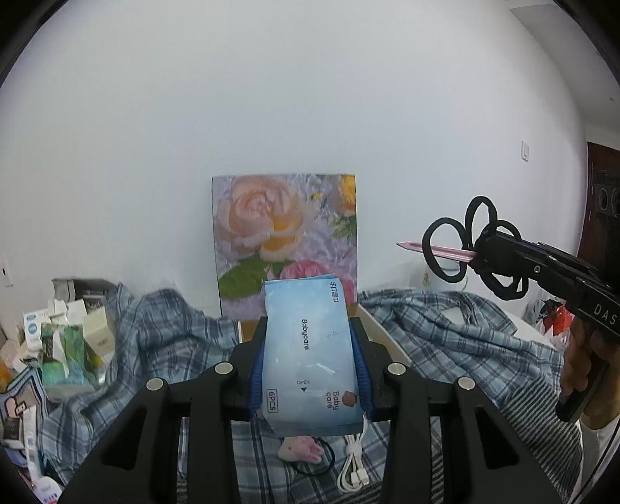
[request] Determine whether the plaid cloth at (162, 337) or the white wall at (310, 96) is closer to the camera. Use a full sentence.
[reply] Of the plaid cloth at (162, 337) and the white wall at (310, 96), the shallower in depth is the plaid cloth.
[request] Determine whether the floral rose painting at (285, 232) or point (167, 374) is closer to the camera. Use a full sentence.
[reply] Of the floral rose painting at (285, 232) and point (167, 374), the shallower in depth is point (167, 374).
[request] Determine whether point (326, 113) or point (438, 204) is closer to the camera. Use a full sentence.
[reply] Of point (326, 113) and point (438, 204), the shallower in depth is point (326, 113).
